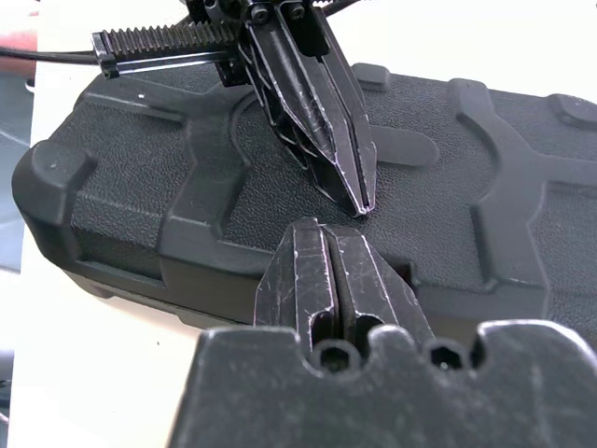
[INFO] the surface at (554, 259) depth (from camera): 5 in
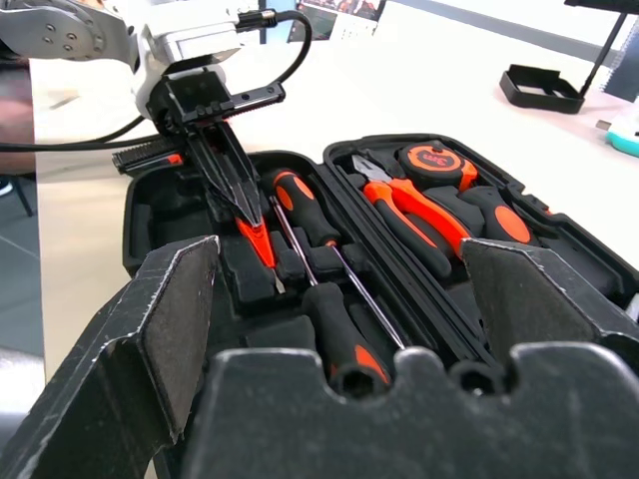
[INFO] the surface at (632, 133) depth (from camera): 17 in
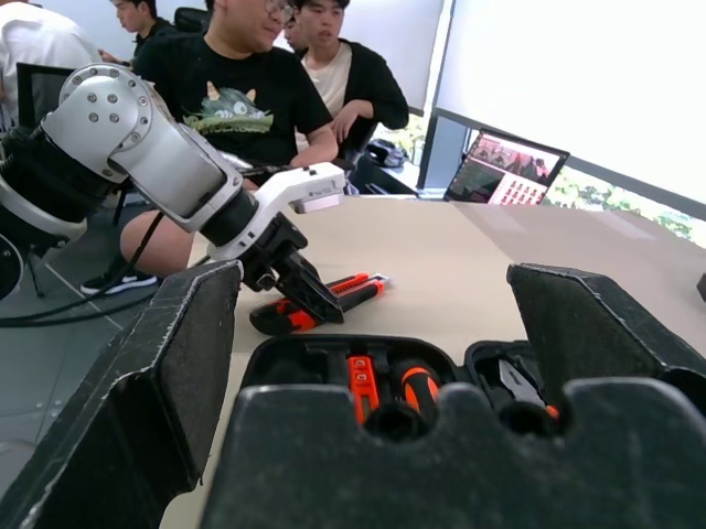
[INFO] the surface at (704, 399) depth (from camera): 2 in
